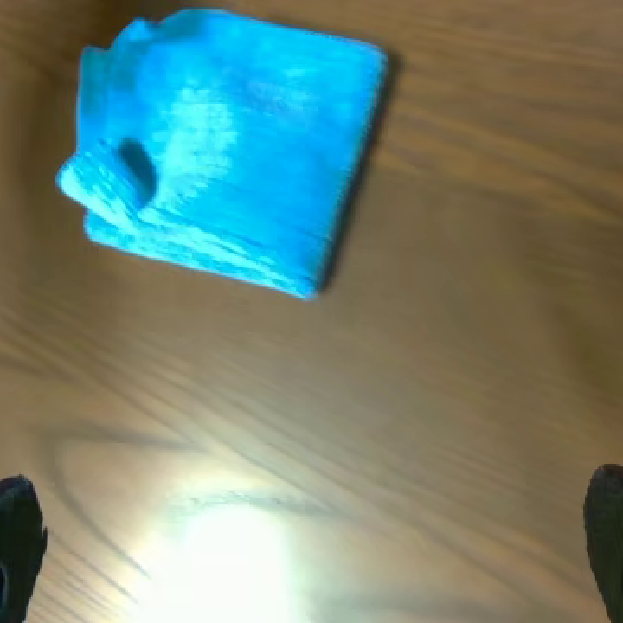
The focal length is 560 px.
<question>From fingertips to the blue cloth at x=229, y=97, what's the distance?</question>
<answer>about 0.251 metres</answer>
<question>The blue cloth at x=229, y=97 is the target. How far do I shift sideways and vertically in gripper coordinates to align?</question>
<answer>left: 0.039 metres, up: 0.050 metres</answer>
